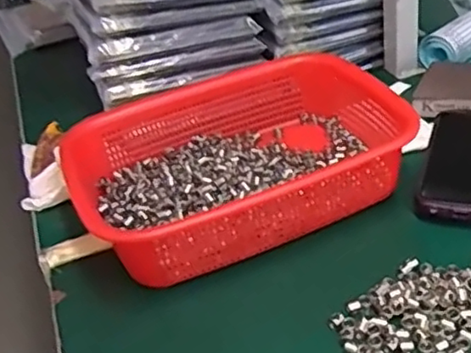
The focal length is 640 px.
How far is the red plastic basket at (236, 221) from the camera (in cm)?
58.2
